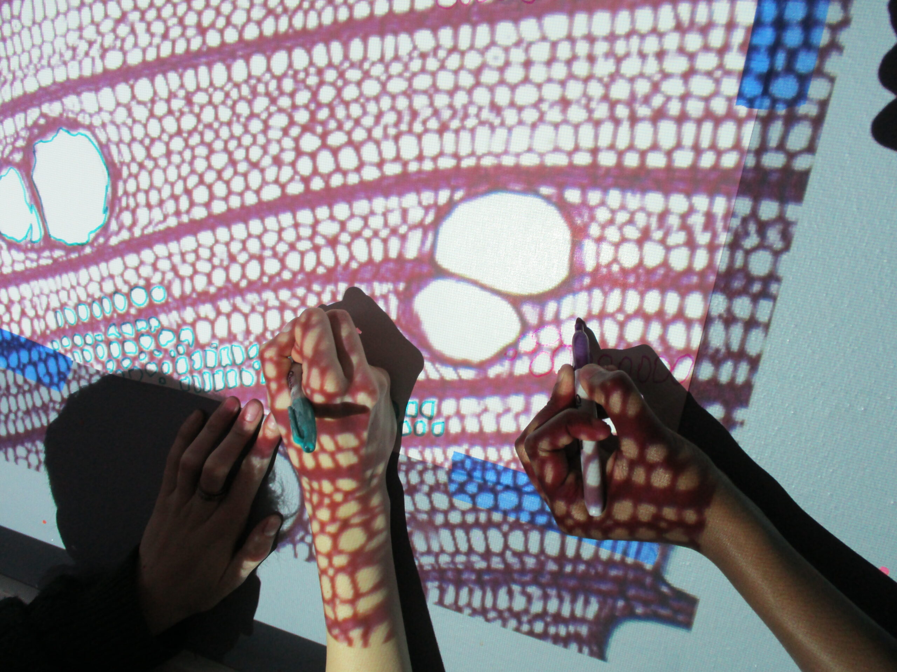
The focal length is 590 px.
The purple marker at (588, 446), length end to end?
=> 132 mm
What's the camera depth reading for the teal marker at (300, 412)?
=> 396 mm
